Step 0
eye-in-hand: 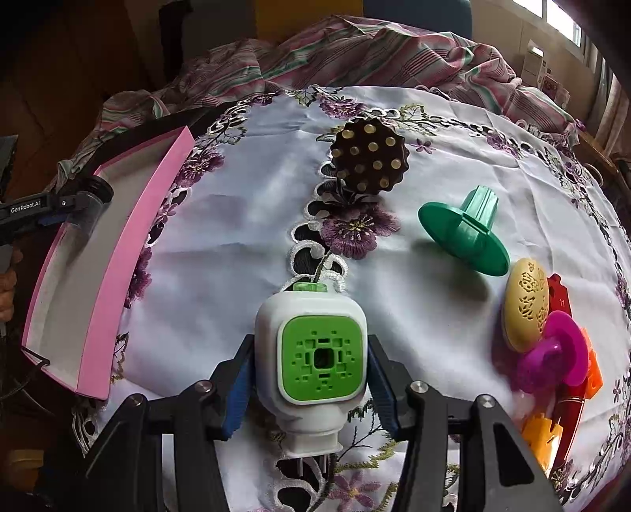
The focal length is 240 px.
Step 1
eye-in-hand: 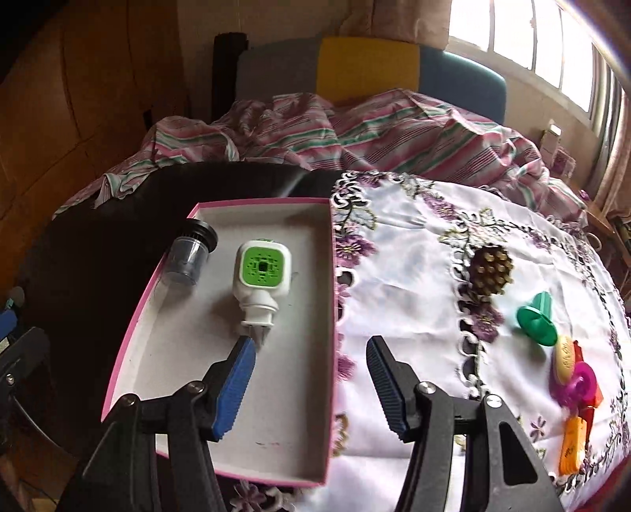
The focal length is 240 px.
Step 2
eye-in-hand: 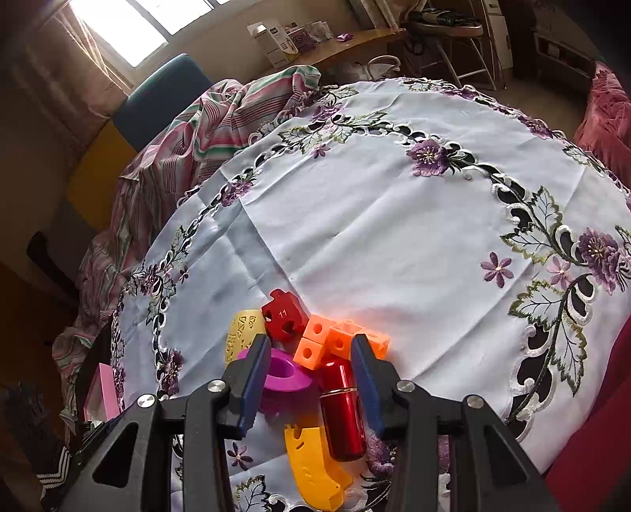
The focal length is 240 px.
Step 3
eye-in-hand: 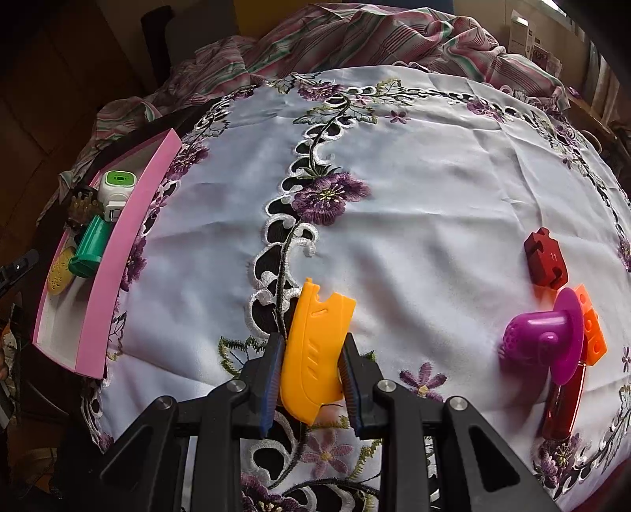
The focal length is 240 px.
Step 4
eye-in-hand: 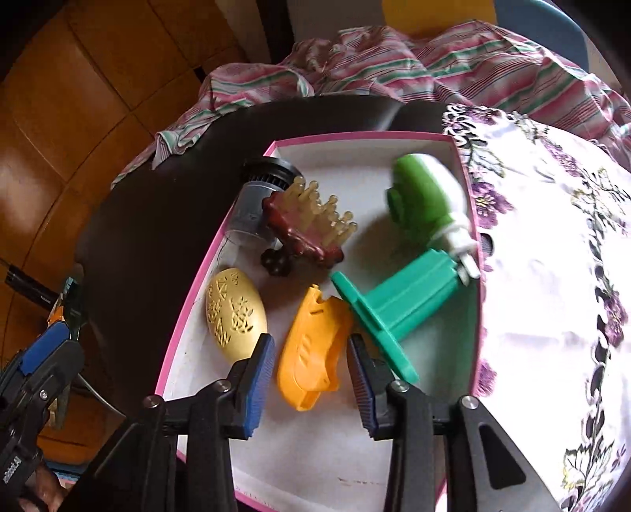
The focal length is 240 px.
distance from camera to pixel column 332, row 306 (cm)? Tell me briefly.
Close to 13.4 cm.
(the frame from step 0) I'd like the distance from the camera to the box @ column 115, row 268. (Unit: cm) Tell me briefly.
Around 14.2 cm.
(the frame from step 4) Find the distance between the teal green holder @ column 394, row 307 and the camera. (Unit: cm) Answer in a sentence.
It's about 11.2 cm away.
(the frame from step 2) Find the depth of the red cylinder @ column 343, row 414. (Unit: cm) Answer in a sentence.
I'd estimate 13.4 cm.
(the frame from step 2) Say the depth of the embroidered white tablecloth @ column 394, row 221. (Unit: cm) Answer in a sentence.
The camera is 20.6 cm from the embroidered white tablecloth @ column 394, row 221.
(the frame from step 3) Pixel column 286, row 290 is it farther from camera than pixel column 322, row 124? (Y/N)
N.
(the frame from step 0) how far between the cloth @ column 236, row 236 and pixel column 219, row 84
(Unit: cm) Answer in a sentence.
It's about 54.2 cm.
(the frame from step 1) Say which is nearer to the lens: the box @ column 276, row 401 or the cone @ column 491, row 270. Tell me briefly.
the box
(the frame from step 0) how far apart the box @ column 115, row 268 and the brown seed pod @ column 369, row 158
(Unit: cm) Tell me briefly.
approx 21.2 cm
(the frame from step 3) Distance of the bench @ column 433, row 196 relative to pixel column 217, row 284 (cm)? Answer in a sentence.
I'd say 17.4 cm.
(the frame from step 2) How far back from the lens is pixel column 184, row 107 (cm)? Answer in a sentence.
Pixel column 184, row 107 sits about 62.6 cm away.
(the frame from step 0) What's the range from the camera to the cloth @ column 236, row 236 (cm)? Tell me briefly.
17.7 cm, roughly.
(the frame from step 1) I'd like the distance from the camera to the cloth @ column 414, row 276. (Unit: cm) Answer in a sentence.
That's 25.9 cm.
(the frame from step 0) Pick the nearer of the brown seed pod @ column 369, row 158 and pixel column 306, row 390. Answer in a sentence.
Pixel column 306, row 390 is closer.
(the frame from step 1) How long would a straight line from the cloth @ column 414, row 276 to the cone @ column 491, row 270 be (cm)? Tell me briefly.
Looks like 9.5 cm.
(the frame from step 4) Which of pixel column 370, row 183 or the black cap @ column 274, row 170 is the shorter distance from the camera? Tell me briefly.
The black cap @ column 274, row 170.
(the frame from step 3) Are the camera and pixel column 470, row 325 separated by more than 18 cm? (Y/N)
N.
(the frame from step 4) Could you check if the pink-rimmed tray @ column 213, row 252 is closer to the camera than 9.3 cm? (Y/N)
N.
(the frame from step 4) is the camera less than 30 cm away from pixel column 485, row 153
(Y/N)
Y.
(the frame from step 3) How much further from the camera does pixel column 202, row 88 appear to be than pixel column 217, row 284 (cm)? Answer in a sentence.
Pixel column 202, row 88 is farther by 27.6 cm.
